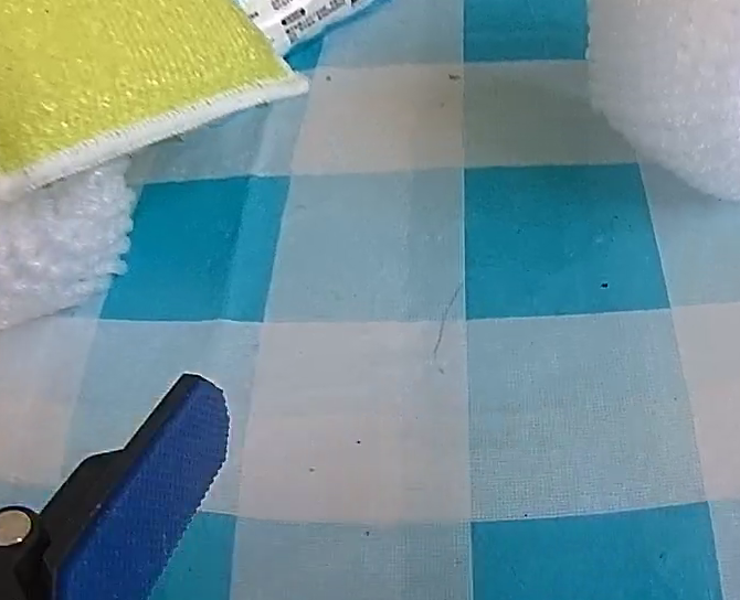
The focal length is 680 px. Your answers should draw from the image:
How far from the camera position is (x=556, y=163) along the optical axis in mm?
210

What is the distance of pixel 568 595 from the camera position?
0.141 m

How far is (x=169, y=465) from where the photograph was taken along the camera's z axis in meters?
0.102

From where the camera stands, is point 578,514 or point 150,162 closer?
point 578,514

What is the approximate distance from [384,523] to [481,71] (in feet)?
0.543

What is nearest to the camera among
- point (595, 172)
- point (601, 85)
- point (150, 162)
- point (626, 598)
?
point (626, 598)

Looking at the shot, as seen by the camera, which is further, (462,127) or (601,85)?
(462,127)

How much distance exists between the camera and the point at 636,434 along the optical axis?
158 mm

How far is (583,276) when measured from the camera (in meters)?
0.186

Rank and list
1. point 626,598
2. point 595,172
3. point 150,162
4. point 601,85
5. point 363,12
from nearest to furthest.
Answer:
point 626,598
point 601,85
point 595,172
point 150,162
point 363,12

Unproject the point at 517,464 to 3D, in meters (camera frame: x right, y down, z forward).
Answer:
(0.034, 0.041, 0.160)

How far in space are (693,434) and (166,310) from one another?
0.499 ft

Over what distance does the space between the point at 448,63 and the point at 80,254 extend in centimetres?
15.2

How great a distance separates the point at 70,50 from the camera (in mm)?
159

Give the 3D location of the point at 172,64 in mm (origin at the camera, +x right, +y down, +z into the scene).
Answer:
(-54, -59, 167)

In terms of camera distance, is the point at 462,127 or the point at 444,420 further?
the point at 462,127

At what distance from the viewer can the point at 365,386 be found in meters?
0.179

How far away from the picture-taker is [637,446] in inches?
6.15

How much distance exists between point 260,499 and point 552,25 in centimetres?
20.7

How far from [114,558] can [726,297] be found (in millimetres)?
165

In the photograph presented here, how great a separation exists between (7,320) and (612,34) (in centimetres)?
19.8

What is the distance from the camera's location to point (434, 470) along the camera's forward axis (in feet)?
0.536

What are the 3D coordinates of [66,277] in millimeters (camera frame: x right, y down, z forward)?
(-87, -3, 181)
